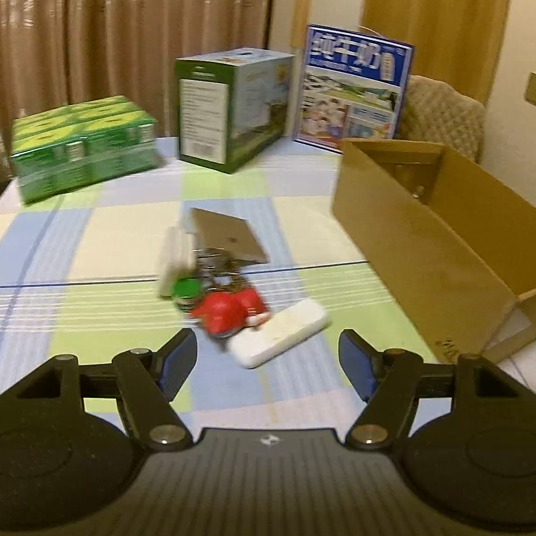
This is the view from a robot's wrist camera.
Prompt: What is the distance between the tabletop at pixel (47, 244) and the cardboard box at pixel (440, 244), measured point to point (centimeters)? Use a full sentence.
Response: The real-world distance between the tabletop and the cardboard box is approximately 50 cm.

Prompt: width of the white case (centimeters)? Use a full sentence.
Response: The real width of the white case is roughly 4 cm.

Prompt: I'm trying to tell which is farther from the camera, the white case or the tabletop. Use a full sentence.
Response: When the white case and the tabletop are compared by camera distance, the farther is the tabletop.

